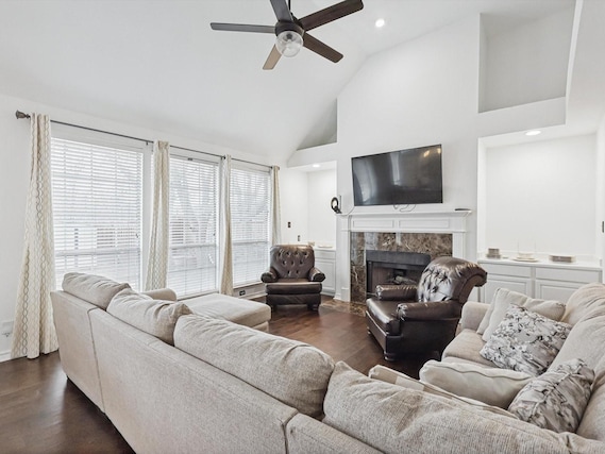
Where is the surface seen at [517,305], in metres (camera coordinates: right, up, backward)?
(1.47, -0.54, -2.02)

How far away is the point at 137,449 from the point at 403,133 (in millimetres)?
4606

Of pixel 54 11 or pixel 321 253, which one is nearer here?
pixel 54 11

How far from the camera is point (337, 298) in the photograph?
206 inches

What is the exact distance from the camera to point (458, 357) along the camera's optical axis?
6.30 ft

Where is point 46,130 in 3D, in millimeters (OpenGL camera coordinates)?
(-2634, 997, -3097)

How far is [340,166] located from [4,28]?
165 inches

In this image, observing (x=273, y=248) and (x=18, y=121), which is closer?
(x=18, y=121)

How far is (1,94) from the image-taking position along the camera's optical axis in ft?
9.59

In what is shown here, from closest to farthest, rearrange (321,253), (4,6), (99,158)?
(4,6) < (99,158) < (321,253)

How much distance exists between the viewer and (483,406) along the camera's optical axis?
0.87 meters

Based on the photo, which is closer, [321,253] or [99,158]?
[99,158]

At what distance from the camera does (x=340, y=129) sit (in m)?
5.20

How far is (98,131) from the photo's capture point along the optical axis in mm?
3560

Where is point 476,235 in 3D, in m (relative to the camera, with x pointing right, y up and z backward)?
(2.29, -0.11, -3.88)

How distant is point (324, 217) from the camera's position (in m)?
6.20

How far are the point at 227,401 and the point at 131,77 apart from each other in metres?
3.64

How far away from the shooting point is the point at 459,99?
4.05 metres

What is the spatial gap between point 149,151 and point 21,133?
125cm

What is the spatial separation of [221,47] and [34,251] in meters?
2.98

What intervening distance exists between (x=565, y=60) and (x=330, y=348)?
465cm

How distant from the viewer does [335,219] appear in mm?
5820

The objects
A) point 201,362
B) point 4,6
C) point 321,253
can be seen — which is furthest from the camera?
point 321,253
